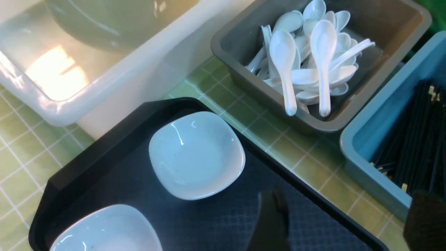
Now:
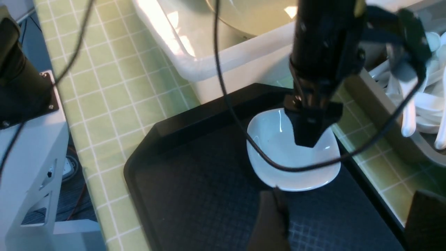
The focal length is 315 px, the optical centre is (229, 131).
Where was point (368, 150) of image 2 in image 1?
[270, 134]
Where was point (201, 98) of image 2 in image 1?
[93, 135]
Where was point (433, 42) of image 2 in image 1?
[296, 21]
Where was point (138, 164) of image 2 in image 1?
[45, 228]
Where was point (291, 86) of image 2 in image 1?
[184, 97]
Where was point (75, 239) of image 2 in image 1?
out of view
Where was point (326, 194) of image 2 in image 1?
[244, 188]
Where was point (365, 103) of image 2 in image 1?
[254, 93]
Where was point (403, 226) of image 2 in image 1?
[318, 193]
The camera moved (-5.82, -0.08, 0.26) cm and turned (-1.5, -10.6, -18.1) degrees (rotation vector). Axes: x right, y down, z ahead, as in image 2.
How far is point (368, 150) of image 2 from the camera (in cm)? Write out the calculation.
In image 1: (270, 134)
Lens distortion: small
Without the rotation = (270, 134) rotated by (1.5, 10.6, 18.1) degrees = (329, 148)
Disparity in x = 329 - 368 = -39 px
Pixels from centre = 329 - 229 = 100 px
Depth = (focal length × move right - pixels from centre × move ahead) / disparity = (315 × (-5.82) - 100 × 0.26) / (-39) = (-1833.3 - 26) / (-39) = -1859.3 / (-39) = 47.7 cm
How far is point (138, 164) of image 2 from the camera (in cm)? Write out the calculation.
In image 1: (45, 228)
Lens distortion: small
Without the rotation = (45, 228) rotated by (1.5, 10.6, 18.1) degrees = (99, 164)
Disparity in x = 99 - 138 = -39 px
Pixels from centre = 99 - 229 = -130 px
Depth = (focal length × move right - pixels from centre × move ahead) / disparity = (315 × (-5.82) - (-130) × 0.26) / (-39) = (-1833.3 - (-33.8)) / (-39) = -1799.5 / (-39) = 46.1 cm
